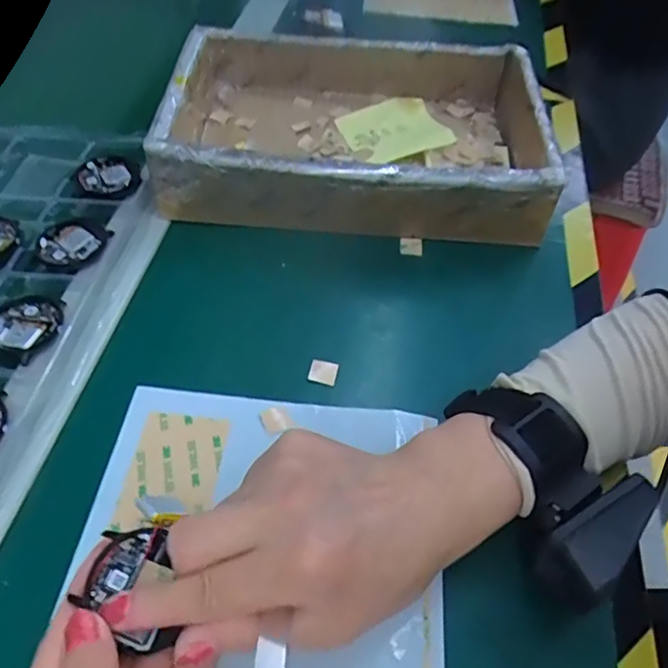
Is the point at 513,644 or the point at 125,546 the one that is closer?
the point at 125,546

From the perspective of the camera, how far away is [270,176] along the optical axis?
36.2 cm

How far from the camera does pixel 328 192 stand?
1.211ft

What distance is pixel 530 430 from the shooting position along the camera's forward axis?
0.250m

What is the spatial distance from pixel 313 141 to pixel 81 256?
0.637 feet

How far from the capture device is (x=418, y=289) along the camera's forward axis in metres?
0.397

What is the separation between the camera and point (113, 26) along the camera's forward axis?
0.649m

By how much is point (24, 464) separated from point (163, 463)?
68 mm

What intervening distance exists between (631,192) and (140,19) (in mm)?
794

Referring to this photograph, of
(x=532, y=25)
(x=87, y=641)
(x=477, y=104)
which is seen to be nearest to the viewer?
(x=87, y=641)

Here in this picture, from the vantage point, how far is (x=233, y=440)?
305 mm

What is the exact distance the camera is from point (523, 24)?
2.021ft

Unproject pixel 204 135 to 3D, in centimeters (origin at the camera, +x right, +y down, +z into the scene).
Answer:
(-10.1, -15.4, 44.5)

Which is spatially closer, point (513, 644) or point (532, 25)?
point (513, 644)

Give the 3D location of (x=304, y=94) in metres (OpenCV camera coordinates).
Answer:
(-0.026, -0.207, 0.495)

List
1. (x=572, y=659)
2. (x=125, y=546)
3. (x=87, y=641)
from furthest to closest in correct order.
(x=572, y=659)
(x=125, y=546)
(x=87, y=641)

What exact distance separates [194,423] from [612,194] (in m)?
0.893

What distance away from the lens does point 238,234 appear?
0.399 metres

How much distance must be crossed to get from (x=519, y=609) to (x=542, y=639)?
15 mm

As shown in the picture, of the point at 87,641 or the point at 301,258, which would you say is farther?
the point at 301,258

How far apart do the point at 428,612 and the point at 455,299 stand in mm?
216

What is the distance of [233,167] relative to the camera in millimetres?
359

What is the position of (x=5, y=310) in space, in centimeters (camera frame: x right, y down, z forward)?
(-19.6, -1.4, 34.1)
